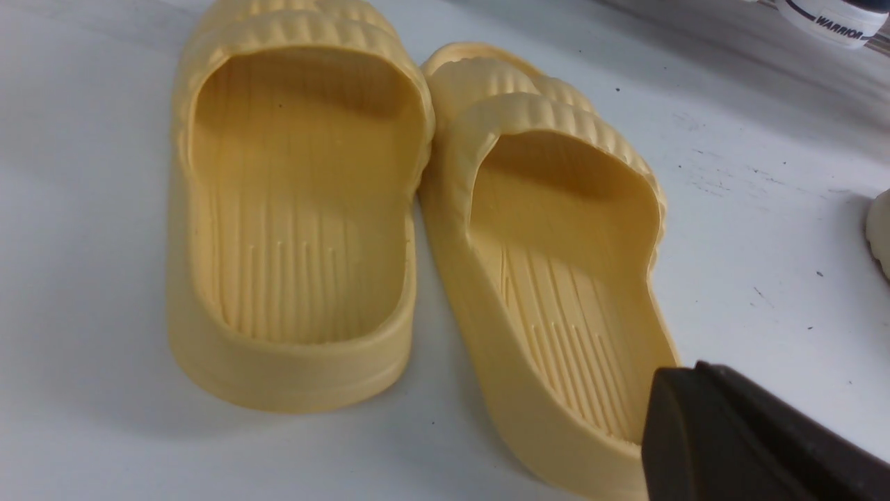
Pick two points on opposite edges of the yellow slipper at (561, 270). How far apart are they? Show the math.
Actual size ≈ 9.3 cm
Opposite edges: (442, 281), (654, 262)
Apparent size = √((654 − 442)² + (281 − 262)²) = 213 px
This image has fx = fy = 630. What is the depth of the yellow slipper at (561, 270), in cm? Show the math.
Distance from the camera = focal length × actual size ÷ apparent size = 630 × 9.3 ÷ 213 = 27.5 cm
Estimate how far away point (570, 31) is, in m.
0.481
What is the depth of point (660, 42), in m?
0.529
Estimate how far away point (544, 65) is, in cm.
43.0
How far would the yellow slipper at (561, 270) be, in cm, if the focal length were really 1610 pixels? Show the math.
Distance from the camera = focal length × actual size ÷ apparent size = 1610 × 9.3 ÷ 213 = 70.3 cm
